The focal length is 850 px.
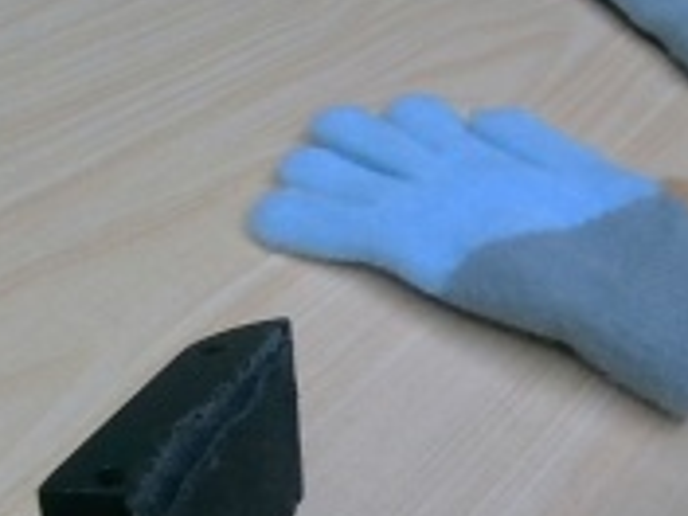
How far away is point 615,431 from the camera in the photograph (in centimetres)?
17.9

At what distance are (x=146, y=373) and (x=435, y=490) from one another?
0.069 meters

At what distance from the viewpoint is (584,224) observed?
0.211 metres

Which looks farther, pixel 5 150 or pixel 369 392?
pixel 5 150

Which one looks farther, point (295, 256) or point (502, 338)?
point (295, 256)

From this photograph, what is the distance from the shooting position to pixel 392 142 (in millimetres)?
243

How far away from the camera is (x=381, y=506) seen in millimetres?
170

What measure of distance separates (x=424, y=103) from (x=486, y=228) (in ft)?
0.197

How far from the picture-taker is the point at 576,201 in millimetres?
218

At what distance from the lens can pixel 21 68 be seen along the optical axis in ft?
0.927

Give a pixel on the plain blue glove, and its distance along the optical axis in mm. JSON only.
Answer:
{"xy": [514, 240], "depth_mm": 206}

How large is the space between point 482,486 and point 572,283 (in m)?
0.052

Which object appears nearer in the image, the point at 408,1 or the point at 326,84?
the point at 326,84

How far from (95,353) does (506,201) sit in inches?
4.08

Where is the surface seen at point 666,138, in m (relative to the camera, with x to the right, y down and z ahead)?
(0.101, -0.038, 0.256)

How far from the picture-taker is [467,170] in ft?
0.762

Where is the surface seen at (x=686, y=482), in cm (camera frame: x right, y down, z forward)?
(7.2, 4.8, 16.9)

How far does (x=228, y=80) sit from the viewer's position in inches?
10.94
